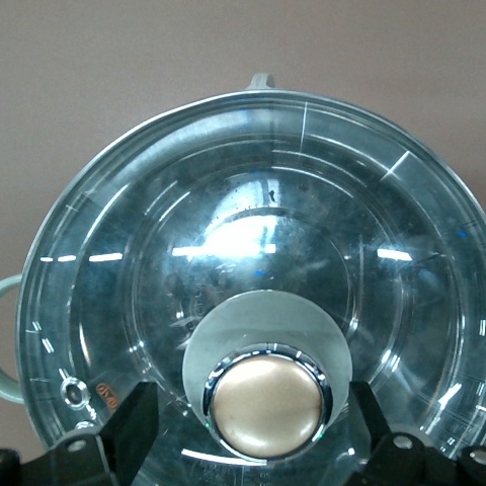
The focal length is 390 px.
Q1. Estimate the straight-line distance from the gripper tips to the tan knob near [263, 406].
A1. roughly 3.0 cm

